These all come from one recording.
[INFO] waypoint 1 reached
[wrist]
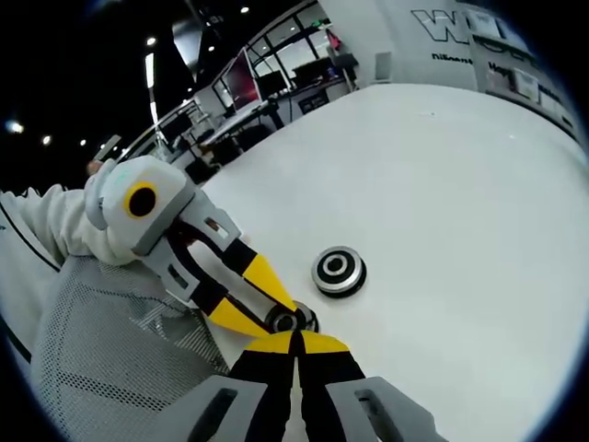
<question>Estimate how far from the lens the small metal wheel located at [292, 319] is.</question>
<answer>~135 mm.</answer>
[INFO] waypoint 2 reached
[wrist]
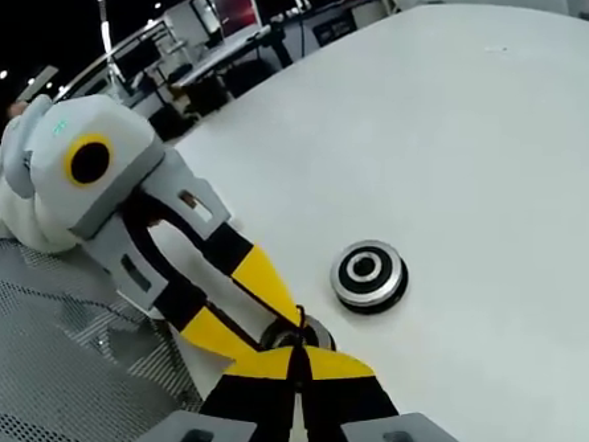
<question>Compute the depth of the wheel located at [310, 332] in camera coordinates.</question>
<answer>~139 mm.</answer>
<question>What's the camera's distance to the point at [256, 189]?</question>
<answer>~283 mm.</answer>
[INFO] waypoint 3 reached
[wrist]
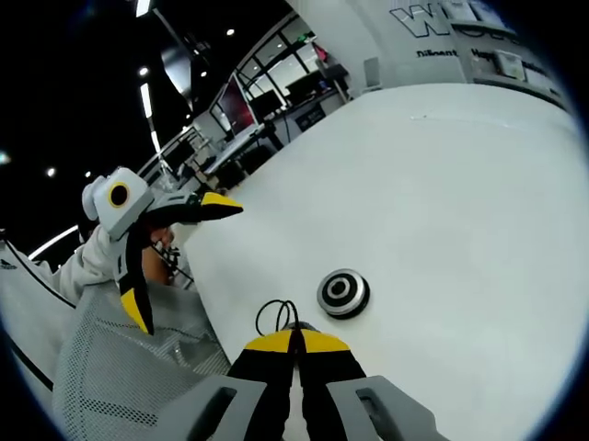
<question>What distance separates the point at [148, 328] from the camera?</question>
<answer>~115 mm.</answer>
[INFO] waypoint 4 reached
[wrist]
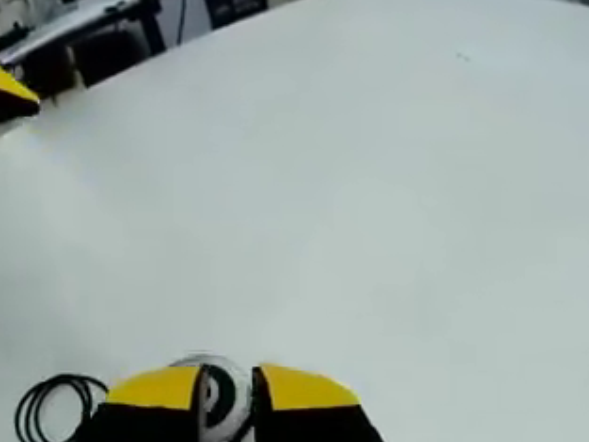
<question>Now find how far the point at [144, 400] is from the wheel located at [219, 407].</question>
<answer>~65 mm.</answer>
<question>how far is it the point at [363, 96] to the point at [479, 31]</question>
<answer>~256 mm.</answer>
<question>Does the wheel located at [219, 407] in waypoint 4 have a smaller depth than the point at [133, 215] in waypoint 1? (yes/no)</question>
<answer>No.</answer>
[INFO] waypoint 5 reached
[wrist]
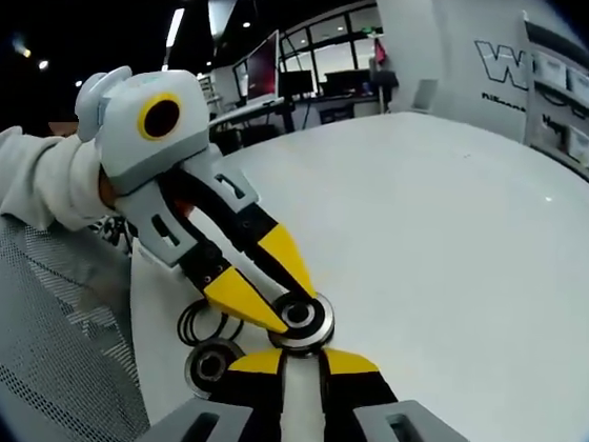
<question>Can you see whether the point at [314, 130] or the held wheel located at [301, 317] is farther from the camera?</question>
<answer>The point at [314, 130].</answer>
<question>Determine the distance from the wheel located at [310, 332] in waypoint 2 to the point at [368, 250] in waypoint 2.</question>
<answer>~58 mm.</answer>
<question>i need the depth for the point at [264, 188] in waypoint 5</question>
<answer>~318 mm.</answer>
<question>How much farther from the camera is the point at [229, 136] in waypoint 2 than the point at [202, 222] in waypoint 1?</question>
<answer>275 mm.</answer>
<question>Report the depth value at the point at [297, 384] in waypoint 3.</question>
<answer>~129 mm.</answer>
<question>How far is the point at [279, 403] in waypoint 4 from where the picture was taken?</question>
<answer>~89 mm.</answer>
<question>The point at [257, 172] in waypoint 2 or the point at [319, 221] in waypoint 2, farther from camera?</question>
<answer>The point at [257, 172] in waypoint 2.</answer>
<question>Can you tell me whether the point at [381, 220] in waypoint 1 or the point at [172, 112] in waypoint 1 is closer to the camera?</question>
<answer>The point at [381, 220] in waypoint 1.</answer>
